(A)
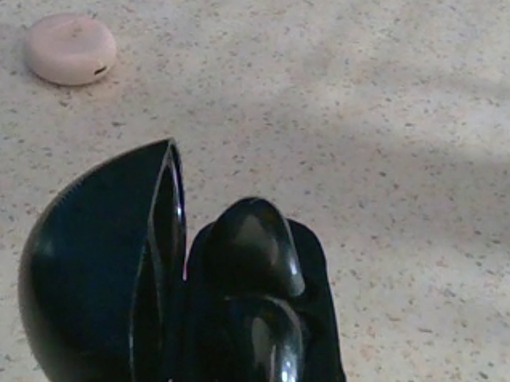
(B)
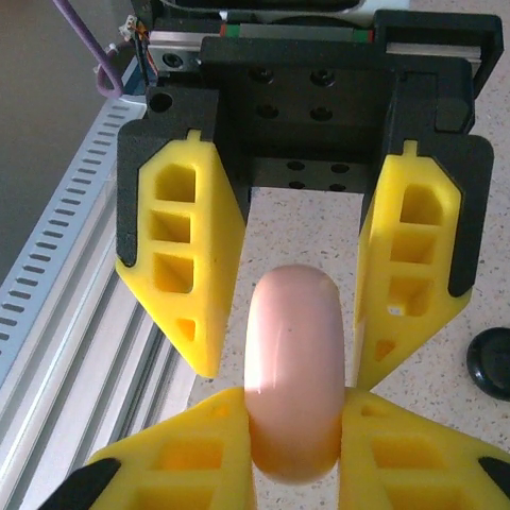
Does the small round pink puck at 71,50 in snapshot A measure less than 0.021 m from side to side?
No.
